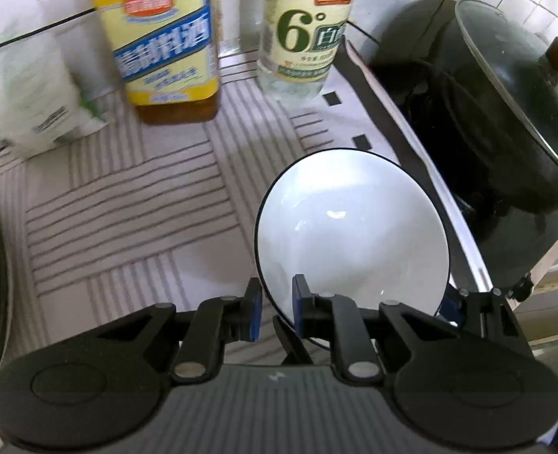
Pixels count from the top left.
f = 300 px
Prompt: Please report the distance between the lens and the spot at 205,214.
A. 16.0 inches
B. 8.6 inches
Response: B. 8.6 inches

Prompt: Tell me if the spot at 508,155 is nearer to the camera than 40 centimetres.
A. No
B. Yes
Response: B. Yes

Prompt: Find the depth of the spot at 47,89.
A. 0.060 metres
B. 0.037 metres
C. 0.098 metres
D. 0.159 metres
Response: D. 0.159 metres

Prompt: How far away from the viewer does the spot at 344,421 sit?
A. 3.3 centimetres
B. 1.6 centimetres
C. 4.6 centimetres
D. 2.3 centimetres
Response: C. 4.6 centimetres

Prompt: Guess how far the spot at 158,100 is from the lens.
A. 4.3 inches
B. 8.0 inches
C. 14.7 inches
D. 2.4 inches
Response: B. 8.0 inches

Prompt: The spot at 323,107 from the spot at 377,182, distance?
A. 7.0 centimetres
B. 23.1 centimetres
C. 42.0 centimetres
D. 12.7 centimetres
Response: D. 12.7 centimetres

